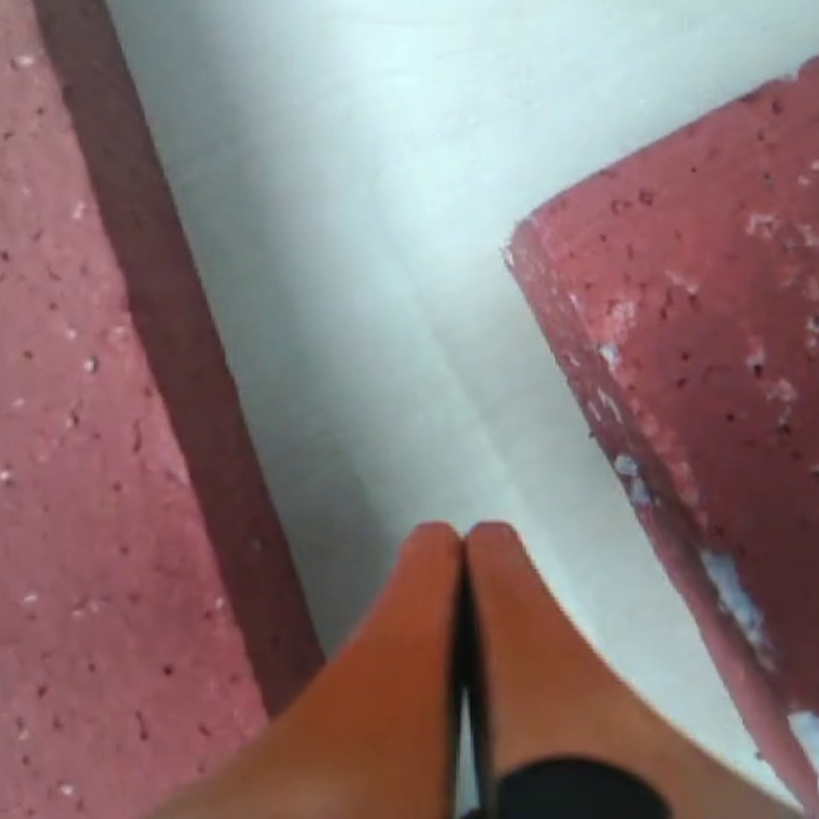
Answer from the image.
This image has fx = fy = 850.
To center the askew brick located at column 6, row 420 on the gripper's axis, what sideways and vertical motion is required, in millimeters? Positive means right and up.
(-63, 23)
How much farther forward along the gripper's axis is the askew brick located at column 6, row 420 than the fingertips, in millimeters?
8
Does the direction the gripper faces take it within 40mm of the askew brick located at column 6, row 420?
nope
